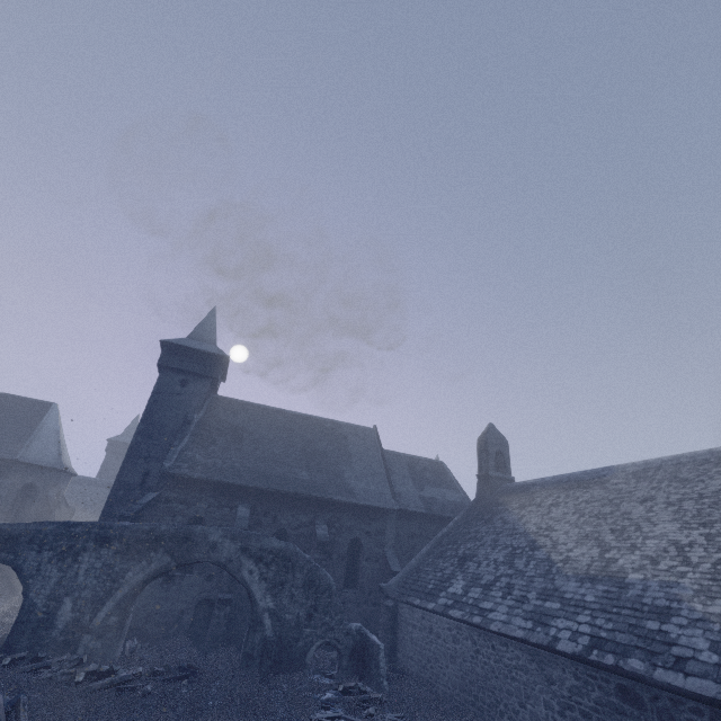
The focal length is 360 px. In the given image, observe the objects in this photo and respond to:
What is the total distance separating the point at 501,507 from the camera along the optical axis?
19188 mm

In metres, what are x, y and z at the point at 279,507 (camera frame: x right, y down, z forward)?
(-4.45, 8.12, 19.92)

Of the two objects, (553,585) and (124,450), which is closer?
(553,585)

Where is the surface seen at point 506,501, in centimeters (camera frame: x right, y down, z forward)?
(788, 764, 1947)

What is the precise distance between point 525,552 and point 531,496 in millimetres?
4695

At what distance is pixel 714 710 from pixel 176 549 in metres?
15.7

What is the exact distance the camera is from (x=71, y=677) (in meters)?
10.5

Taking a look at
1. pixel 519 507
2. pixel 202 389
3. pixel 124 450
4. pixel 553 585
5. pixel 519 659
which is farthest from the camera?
pixel 124 450

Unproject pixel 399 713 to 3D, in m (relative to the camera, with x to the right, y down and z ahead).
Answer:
(1.23, 11.17, 11.40)

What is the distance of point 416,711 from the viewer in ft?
38.0

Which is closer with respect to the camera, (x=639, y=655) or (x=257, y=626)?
(x=639, y=655)

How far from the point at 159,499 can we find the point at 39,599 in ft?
19.0

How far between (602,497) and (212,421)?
20.9m

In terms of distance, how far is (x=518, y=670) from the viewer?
1059cm

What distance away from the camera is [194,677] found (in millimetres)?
12961

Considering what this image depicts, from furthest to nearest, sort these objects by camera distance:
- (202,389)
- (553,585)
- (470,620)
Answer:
(202,389), (470,620), (553,585)

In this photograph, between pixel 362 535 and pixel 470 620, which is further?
pixel 362 535

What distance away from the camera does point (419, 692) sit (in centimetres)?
1270

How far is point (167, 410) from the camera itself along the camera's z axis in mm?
22219

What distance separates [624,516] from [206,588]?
712 inches

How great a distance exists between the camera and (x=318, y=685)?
12.7m

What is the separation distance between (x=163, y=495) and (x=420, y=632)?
13690 millimetres

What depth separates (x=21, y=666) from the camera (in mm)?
11609
